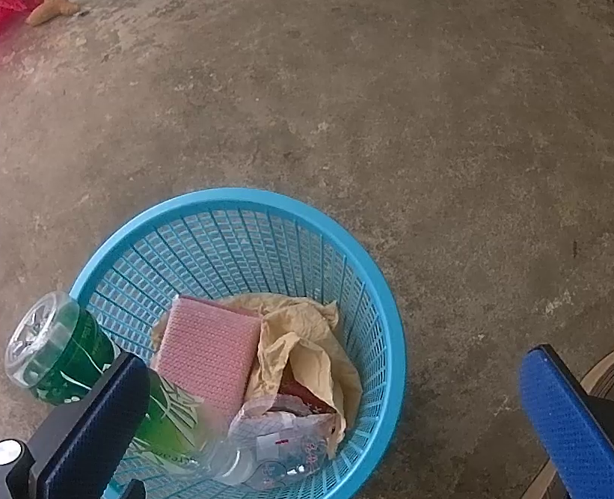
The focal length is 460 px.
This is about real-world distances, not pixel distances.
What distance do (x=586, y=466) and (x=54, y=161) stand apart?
74.9cm

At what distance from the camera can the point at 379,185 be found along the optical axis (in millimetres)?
560

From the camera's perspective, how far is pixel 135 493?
0.575 ft

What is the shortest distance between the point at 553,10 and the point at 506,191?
1.403 ft

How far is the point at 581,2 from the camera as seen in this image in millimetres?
672

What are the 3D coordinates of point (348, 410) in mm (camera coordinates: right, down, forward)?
(32, 129, 352)

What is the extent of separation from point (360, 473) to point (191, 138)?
0.51 m

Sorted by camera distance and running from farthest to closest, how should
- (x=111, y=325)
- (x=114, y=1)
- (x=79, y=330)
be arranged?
(x=114, y=1)
(x=111, y=325)
(x=79, y=330)

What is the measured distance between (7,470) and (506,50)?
0.77m

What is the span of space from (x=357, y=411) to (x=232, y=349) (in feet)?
0.38

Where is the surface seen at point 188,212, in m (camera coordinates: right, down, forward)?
(-0.089, -0.027, 0.338)

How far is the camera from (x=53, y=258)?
0.57 metres

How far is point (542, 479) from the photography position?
38.0cm

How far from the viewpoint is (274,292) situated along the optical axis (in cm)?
44.6

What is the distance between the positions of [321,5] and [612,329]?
26.31 inches

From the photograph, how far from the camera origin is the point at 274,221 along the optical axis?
0.34 metres

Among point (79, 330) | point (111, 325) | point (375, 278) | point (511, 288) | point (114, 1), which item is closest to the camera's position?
point (79, 330)

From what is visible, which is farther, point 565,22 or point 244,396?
point 565,22

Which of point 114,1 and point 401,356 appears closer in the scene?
point 401,356

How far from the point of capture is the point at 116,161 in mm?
623

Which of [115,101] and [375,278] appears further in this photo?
[115,101]

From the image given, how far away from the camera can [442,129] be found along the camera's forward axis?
1.916 ft

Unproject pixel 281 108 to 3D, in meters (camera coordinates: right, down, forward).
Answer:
(-0.037, -0.196, 0.625)
